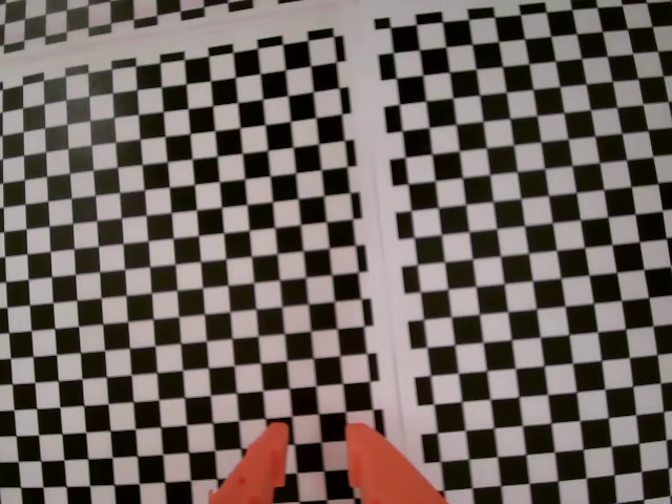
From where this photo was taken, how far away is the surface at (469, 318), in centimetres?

8.8 cm

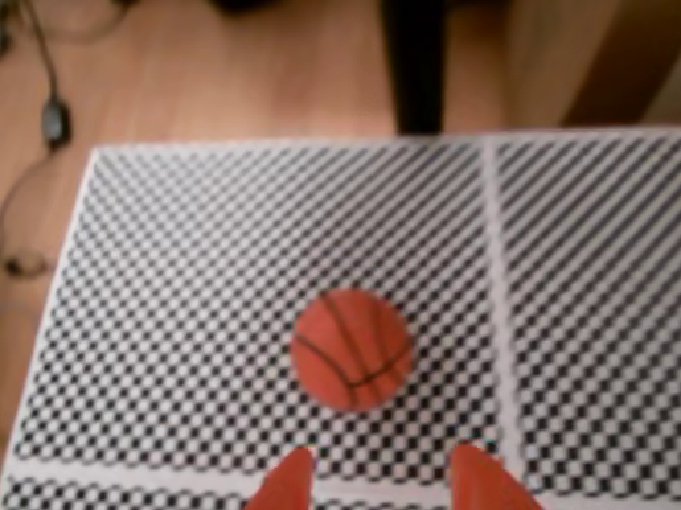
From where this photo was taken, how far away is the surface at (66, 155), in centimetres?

115.1 cm

